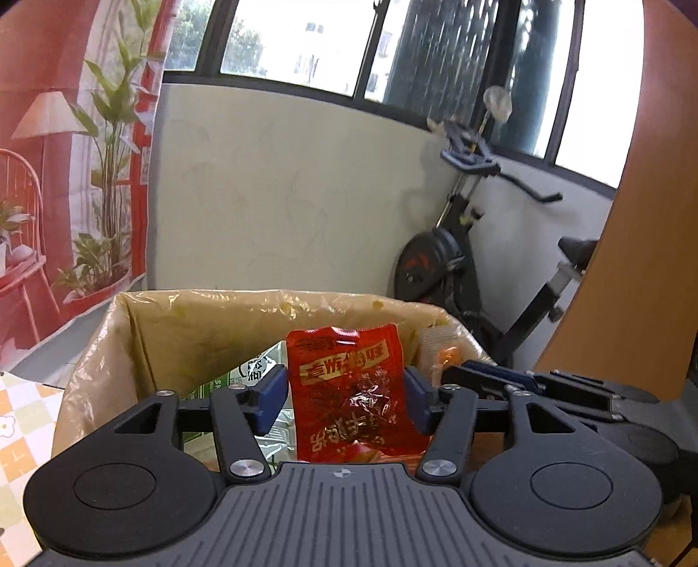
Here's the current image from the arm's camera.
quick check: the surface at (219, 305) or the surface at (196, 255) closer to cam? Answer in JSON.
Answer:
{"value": "surface at (219, 305)"}
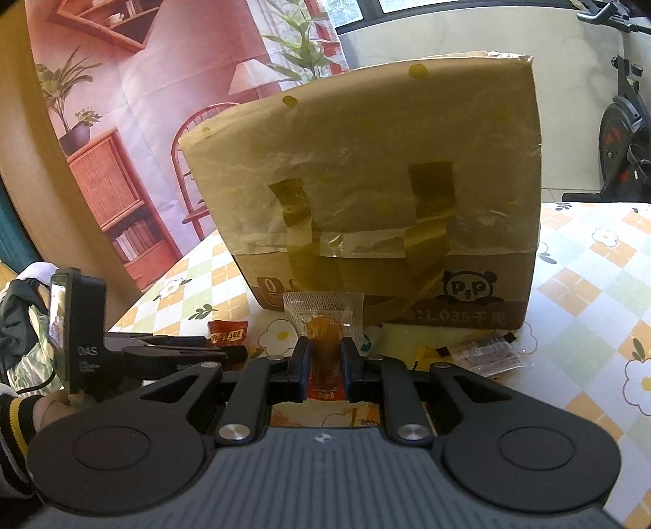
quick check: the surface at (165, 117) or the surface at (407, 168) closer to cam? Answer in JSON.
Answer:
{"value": "surface at (407, 168)"}
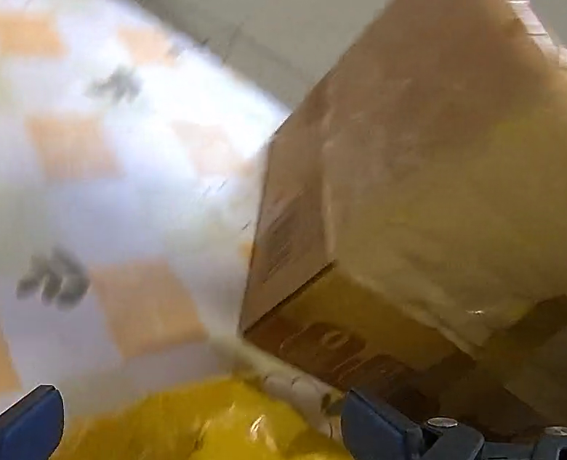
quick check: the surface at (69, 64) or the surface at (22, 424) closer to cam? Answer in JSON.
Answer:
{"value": "surface at (22, 424)"}
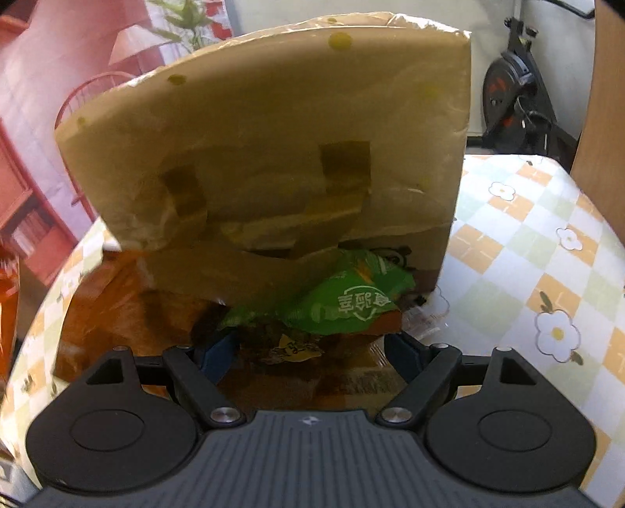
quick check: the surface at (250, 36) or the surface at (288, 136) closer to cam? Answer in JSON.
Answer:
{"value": "surface at (288, 136)"}
